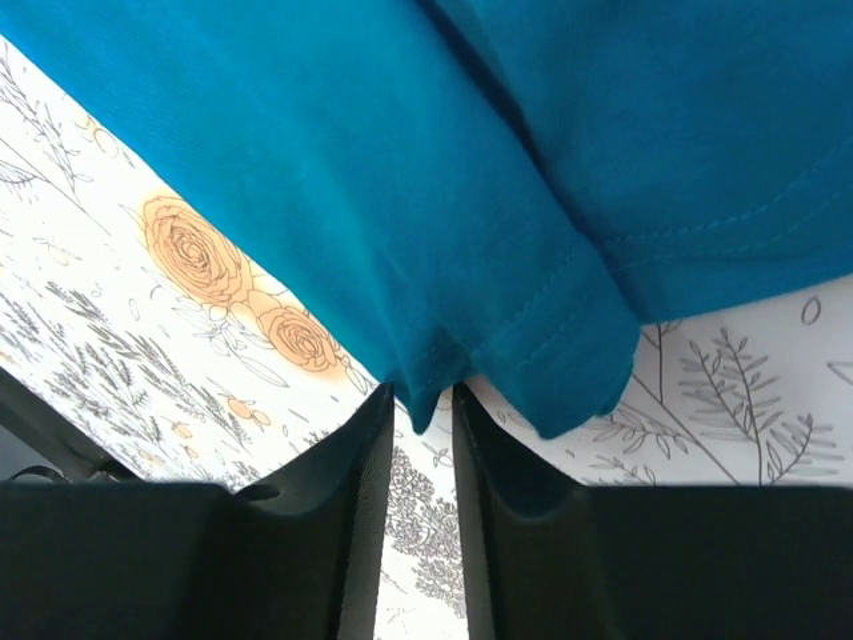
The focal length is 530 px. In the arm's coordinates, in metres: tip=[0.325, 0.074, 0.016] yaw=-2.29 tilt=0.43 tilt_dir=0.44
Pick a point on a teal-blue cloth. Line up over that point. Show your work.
Teal-blue cloth: at (489, 186)
Spot straight below the gripper: (422, 393)
Error right in the picture ~ 0.017 m
Error up in the picture ~ 0.070 m
Picture right, in the arm's axes = (cos(yaw), sin(yaw)) = (cos(-2.29), sin(-2.29)) = (-0.659, -0.752)
Picture up, in the arm's axes = (-sin(yaw), cos(yaw)) = (0.752, -0.659)
Move = error right * picture right + error up * picture up = 0.017 * (-0.659, -0.752) + 0.070 * (0.752, -0.659) = (0.041, -0.059) m
Target = tip + move = (0.325, 0.074) + (0.041, -0.059) = (0.366, 0.015) m
Distance to move = sqrt(0.041**2 + (-0.059)**2) = 0.072 m
Lined up before moving (within 0.02 m)? 0.072 >= 0.02, so no
